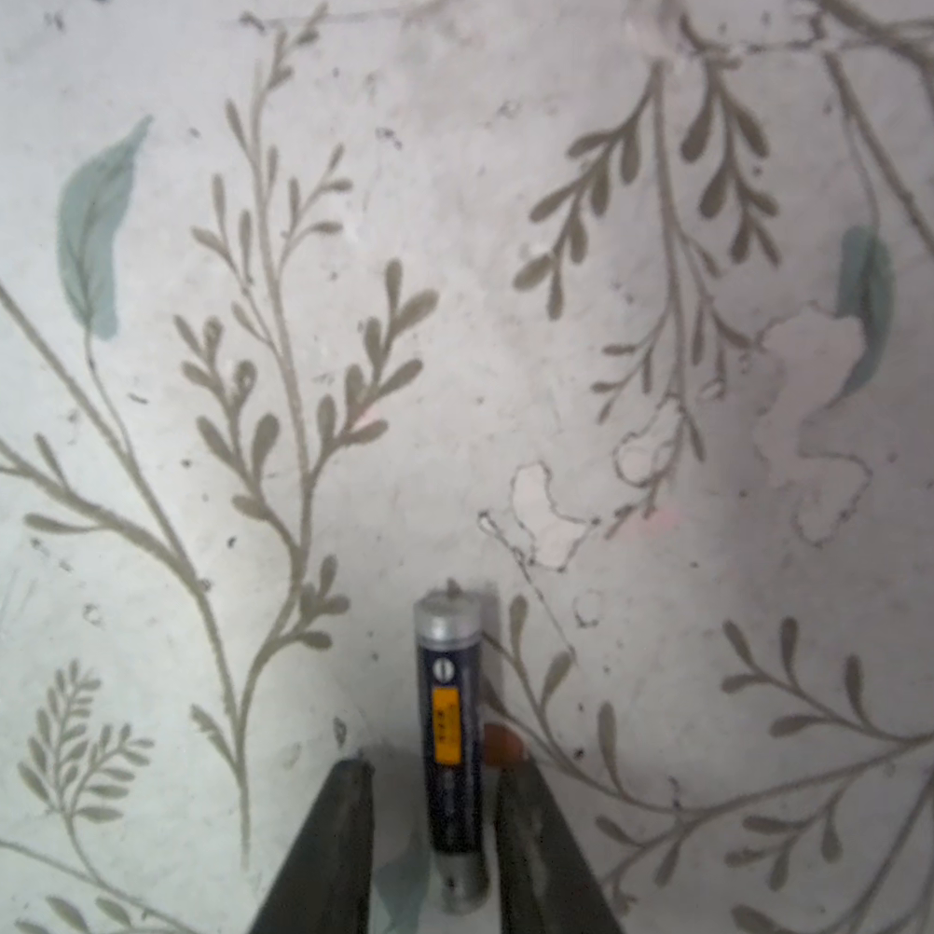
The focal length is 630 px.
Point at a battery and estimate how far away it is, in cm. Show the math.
Pixel: (450, 613)
Edge pixels: (448, 593), (454, 912)
Apparent size = √((454 − 448)² + (912 − 593)²) = 319 px
Actual size ≈ 4.8 cm
Distance = focal length × actual size ÷ apparent size = 630 × 4.8 ÷ 319 = 9.5 cm
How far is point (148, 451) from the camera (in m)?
0.092
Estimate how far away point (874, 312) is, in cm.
8.5
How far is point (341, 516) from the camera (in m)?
0.092
